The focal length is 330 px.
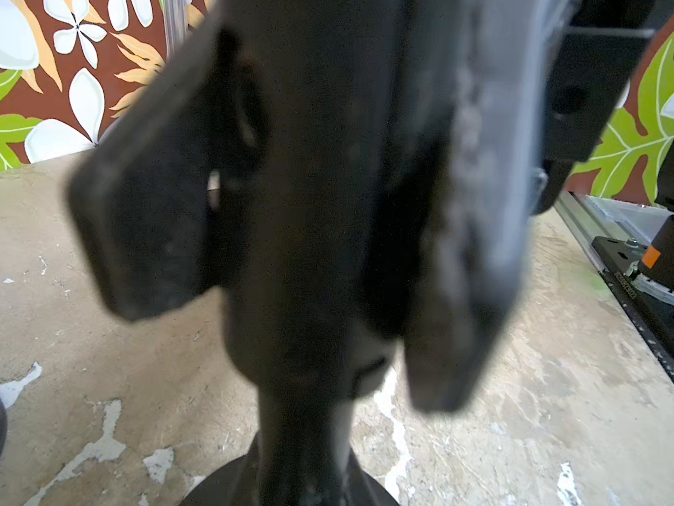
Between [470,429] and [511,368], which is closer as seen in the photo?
[470,429]

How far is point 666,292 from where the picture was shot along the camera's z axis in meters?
0.323

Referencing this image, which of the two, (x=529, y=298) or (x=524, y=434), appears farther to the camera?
(x=529, y=298)

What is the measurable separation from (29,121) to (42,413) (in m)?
0.488

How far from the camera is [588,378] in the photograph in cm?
24.3

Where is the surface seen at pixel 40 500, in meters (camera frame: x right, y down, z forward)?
(-0.126, 0.099, 0.125)

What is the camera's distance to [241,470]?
2.87 inches

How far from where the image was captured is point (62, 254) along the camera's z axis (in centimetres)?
26.2

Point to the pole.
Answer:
[301,448]

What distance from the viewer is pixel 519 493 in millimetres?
168

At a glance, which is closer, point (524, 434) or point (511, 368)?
point (524, 434)

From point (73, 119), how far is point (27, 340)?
1.555 feet

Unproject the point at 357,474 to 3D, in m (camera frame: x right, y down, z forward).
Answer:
(0.004, 0.044, 0.071)

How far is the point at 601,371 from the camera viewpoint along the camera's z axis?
251 mm

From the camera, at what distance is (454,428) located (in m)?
0.190

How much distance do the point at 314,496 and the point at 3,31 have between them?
632 mm

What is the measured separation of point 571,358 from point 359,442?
0.179 m

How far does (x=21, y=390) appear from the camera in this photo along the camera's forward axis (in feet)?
0.528
